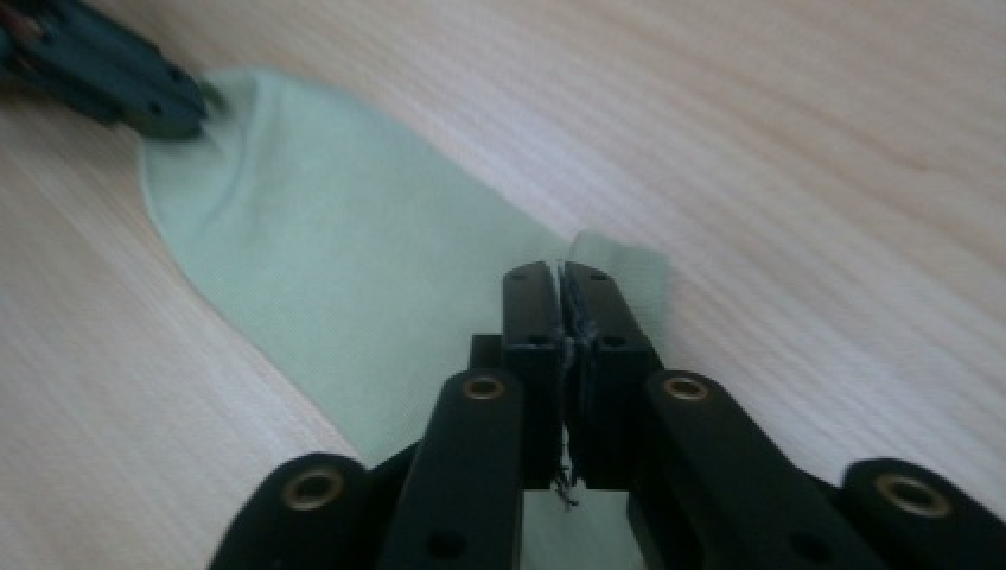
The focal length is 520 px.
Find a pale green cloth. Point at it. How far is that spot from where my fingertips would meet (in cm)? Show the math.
Where the fingertips would meet: at (543, 314), depth ≈ 11.2 cm
Pale green cloth: at (347, 245), depth ≈ 15.0 cm
Ahead = object depth − fingertip depth = 15.0 − 11.2 = 3.8 cm
Right of the fingertips ≈ -5.4 cm
Down from the fingertips ≈ -1.8 cm
Distance = √(ahead² + right² + down²) = √(3.8² + (-5.4)² + (-1.8)²) = 6.8 cm
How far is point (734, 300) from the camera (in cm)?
14.0
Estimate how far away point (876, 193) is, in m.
0.148
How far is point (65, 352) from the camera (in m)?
0.147
